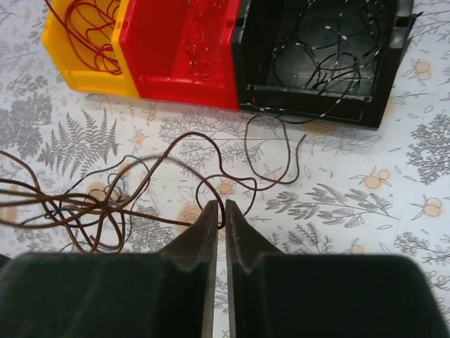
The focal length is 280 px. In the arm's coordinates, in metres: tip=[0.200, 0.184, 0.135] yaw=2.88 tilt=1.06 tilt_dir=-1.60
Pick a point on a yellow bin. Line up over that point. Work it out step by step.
Yellow bin: pixel (81, 79)
Going straight down, the gripper lands at: (275, 209)
Offset right in the picture ~ -0.225 m
Offset up in the picture ~ 0.158 m
Picture right, in the arm's axes = (cos(yaw), sin(yaw)) = (cos(2.88), sin(2.88)) = (-0.966, 0.259)
Picture up, in the arm's axes = (-sin(yaw), cos(yaw)) = (-0.259, -0.966)
Move = offset right * picture right + offset up * picture up = -0.225 * (-0.966, 0.259) + 0.158 * (-0.259, -0.966) = (0.176, -0.211) m
Goal = tip + move = (0.200, 0.184) + (0.176, -0.211) = (0.376, -0.027) m
Distance to move = sqrt(0.176**2 + (-0.211)**2) = 0.275 m
Lined up before the move (within 0.02 m)? 0.275 >= 0.02, so no
